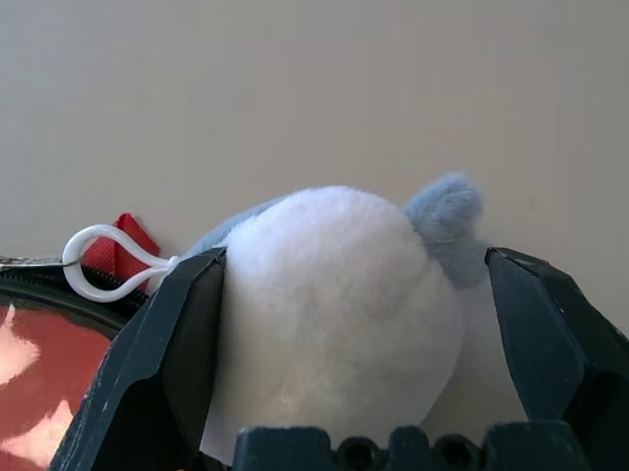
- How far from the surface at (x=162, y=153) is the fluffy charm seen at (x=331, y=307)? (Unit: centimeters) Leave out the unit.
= 11.4
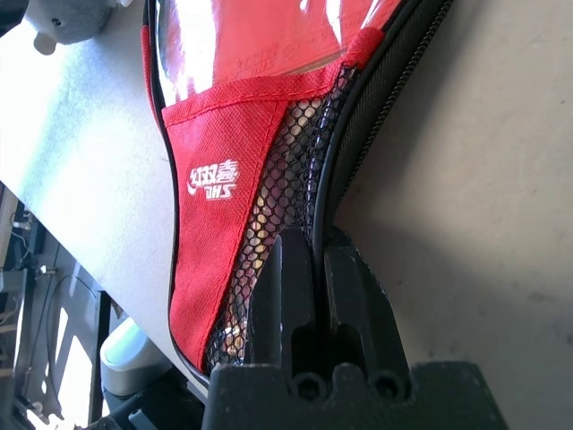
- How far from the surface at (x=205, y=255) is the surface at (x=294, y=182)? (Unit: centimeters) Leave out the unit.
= 5.2
